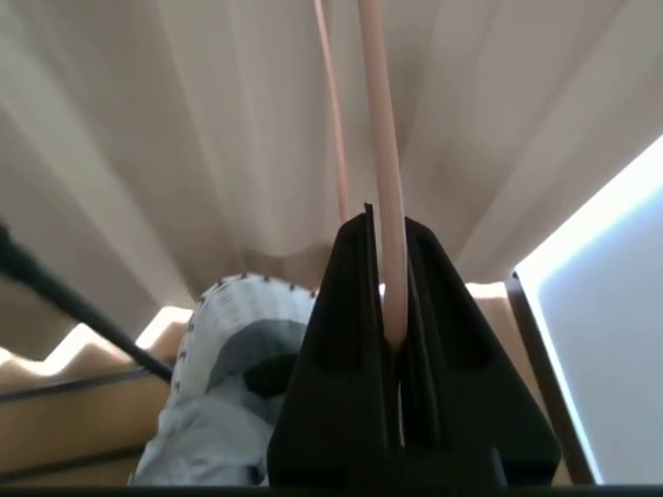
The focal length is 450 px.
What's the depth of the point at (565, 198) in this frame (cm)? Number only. 83.2
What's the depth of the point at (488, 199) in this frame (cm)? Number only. 77.6
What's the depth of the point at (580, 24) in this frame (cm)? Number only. 45.5
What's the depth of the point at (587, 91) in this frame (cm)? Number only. 55.2
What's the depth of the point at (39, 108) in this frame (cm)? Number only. 45.9
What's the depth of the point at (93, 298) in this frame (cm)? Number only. 84.1
